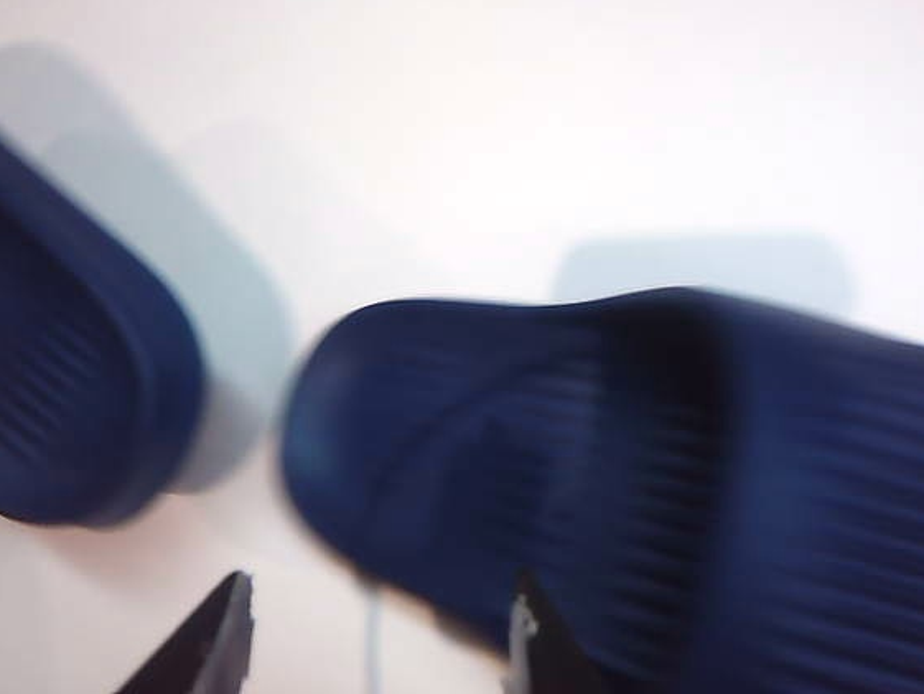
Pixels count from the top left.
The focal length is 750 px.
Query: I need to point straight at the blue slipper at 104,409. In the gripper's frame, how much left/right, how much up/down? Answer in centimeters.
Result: 12.2 centimetres left, then 9.8 centimetres down
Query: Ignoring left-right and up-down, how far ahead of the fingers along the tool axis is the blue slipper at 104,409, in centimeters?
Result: 14.9 centimetres
